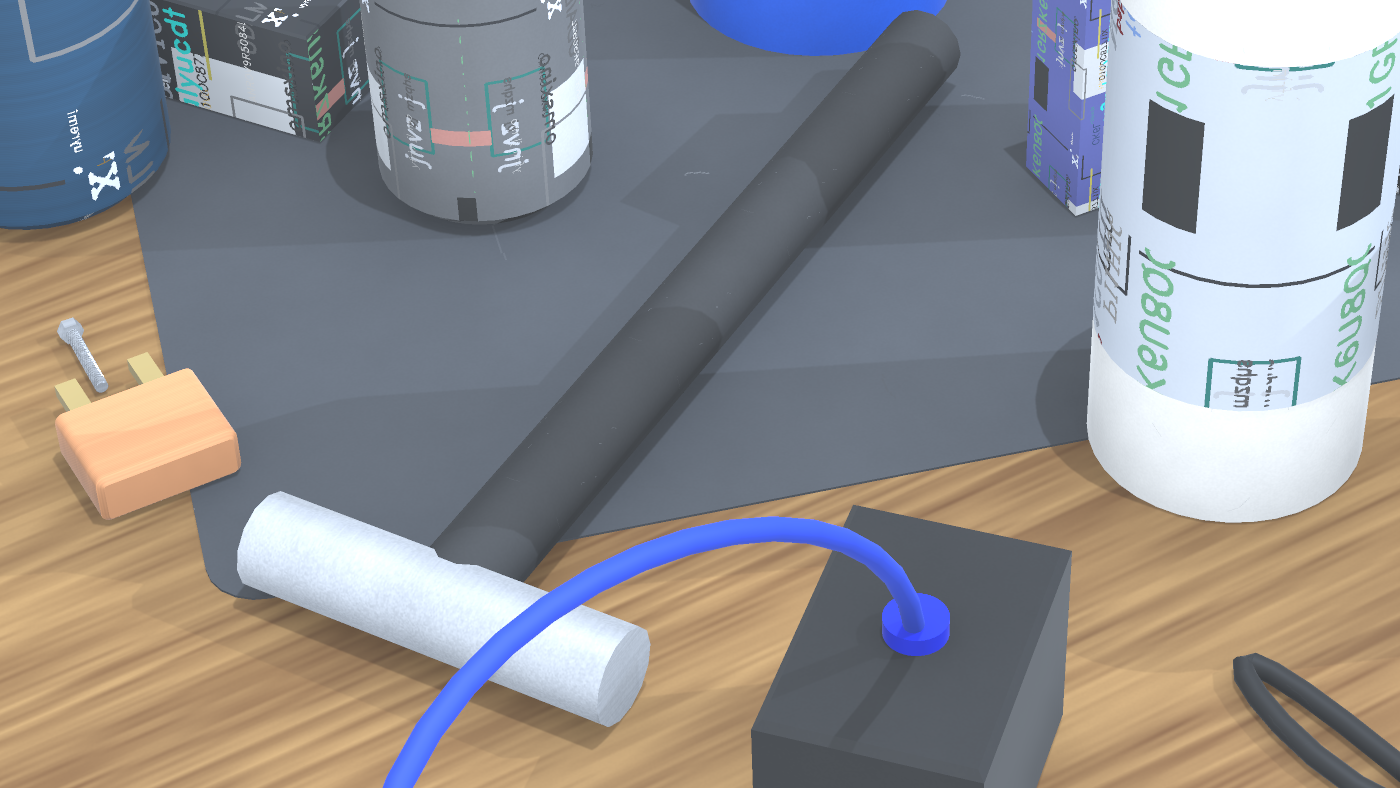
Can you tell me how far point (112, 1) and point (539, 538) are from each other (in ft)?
0.729

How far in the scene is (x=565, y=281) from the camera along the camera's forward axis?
3.255 feet

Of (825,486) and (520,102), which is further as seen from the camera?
(520,102)

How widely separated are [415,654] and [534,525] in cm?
4.6

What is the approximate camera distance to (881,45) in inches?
40.76

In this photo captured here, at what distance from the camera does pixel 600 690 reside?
33.06 inches

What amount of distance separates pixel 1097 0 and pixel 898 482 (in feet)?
0.501

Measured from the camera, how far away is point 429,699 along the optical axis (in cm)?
86.6

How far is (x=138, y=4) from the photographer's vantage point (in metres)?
0.997

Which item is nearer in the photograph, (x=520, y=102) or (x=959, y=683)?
(x=959, y=683)

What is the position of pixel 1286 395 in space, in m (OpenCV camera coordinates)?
(0.153, 0.000, 0.877)

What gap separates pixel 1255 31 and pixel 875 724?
0.189 meters

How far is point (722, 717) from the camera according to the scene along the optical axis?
2.815 feet

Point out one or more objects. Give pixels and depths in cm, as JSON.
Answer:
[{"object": "charger", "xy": [145, 439], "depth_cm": 92.1}, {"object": "bolt", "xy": [81, 350], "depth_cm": 96.8}]

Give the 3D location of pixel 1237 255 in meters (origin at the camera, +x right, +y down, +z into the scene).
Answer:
(0.135, -0.035, 0.846)

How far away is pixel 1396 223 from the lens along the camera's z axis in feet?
3.282

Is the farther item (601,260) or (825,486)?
(601,260)

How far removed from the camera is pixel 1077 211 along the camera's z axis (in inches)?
39.60
